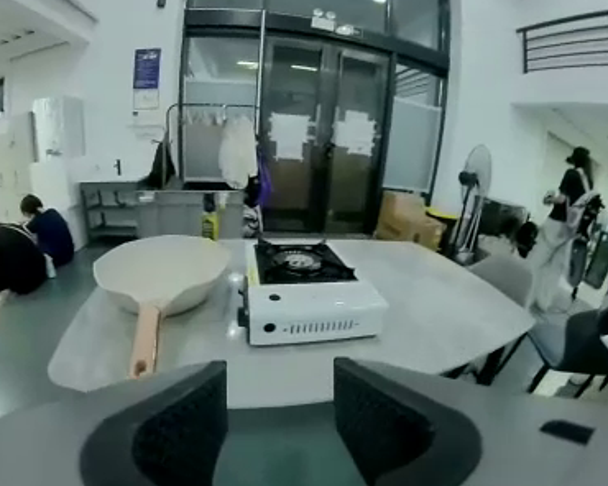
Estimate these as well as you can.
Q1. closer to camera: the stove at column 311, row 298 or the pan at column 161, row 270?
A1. The stove.

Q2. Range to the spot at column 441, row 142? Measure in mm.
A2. 3337 mm.

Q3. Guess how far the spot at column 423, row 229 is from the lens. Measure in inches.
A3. 109 in.

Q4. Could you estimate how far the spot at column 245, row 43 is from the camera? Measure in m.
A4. 2.46 m.

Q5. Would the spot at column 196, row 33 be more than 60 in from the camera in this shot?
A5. Yes.

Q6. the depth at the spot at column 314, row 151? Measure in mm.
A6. 3074 mm.

